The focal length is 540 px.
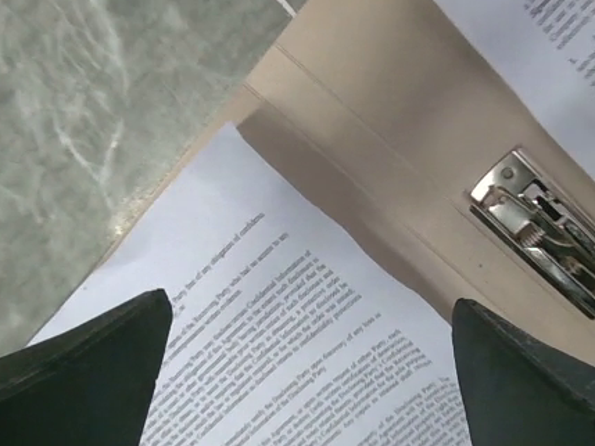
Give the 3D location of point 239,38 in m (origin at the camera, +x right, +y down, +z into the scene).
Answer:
(-0.023, -0.075, 0.225)

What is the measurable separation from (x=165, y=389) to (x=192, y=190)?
101 millimetres

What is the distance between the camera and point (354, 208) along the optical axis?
0.24 meters

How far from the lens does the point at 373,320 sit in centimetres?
24.9

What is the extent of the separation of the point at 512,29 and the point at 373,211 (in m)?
0.09

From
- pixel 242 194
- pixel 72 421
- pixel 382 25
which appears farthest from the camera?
pixel 242 194

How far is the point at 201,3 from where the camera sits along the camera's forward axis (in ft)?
0.73

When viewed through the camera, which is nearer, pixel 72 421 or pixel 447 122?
pixel 72 421

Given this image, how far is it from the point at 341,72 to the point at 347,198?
0.05m

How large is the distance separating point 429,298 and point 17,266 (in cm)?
19.0

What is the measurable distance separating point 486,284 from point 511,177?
0.163 ft

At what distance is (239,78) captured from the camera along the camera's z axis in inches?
8.98

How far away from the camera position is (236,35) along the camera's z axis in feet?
0.74

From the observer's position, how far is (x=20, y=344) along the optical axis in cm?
26.5

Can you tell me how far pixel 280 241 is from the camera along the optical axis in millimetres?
243

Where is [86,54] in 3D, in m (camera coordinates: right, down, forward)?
(-0.087, -0.069, 0.230)

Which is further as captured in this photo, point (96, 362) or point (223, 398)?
point (223, 398)

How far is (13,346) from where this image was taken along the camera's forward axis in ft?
0.87

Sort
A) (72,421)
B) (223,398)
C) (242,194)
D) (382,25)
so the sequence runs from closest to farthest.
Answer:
(72,421) < (382,25) < (242,194) < (223,398)

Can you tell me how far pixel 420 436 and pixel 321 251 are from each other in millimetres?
109

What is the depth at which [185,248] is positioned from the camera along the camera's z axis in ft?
0.81

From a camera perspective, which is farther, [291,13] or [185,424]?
[185,424]

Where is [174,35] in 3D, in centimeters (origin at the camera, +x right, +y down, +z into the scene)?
(-5.0, -7.6, 22.6)
